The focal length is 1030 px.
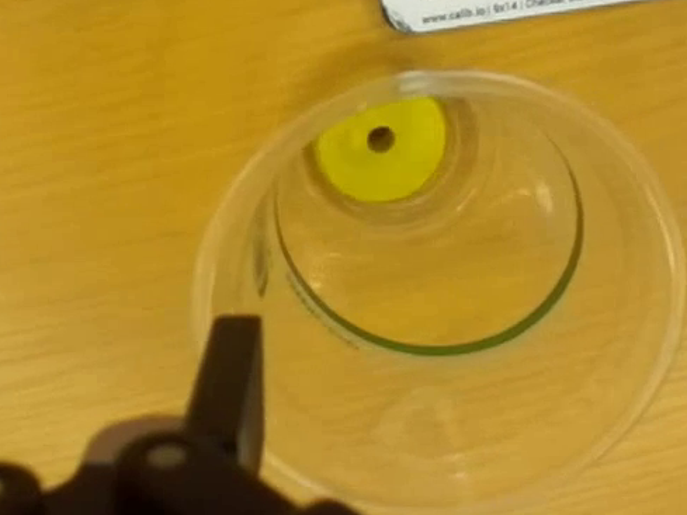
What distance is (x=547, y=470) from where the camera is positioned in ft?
1.14

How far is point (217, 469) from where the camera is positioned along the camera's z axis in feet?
0.37

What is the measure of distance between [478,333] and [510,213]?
4.1 centimetres

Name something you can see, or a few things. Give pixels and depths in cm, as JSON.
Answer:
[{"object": "yellow disc", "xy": [380, 157], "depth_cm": 28.6}]

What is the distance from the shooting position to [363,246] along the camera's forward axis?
311mm

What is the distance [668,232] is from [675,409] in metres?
0.07

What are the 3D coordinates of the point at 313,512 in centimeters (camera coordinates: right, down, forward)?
(-0.3, 2.4, 9.8)

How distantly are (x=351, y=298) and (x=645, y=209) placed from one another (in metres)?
0.09

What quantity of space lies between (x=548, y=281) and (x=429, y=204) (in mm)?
46

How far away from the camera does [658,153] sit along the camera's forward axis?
0.30m

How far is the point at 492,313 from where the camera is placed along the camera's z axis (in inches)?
12.66

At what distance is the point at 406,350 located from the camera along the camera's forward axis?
0.33m

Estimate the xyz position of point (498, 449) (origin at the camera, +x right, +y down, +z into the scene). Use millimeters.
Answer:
(51, 63, 342)

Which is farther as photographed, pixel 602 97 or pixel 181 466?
pixel 602 97

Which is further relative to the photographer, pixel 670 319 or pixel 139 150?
pixel 670 319

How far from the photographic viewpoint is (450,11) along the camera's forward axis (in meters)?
0.28

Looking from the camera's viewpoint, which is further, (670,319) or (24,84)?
(670,319)

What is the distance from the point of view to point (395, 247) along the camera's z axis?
0.31 m
